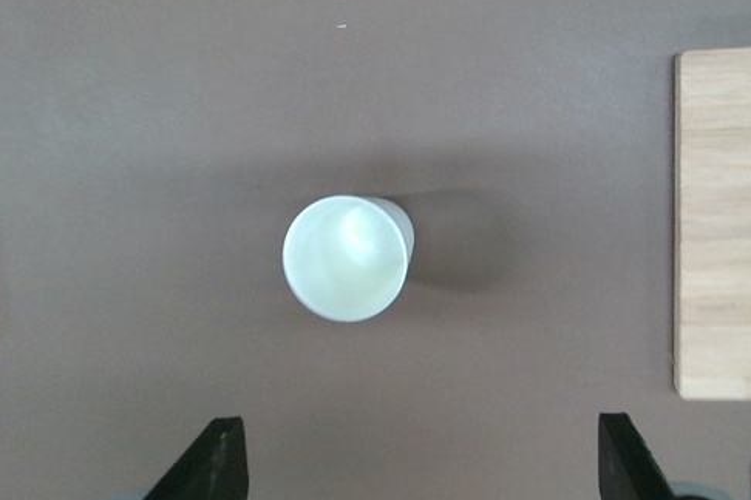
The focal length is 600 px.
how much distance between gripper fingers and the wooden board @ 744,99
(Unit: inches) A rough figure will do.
13in
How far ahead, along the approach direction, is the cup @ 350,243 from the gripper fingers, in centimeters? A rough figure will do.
27cm
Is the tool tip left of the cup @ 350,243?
No
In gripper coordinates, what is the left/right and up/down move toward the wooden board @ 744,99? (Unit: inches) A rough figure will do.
8in right, then 4in up
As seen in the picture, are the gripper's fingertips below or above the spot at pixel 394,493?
Above
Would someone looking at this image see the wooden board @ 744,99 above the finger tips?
Yes
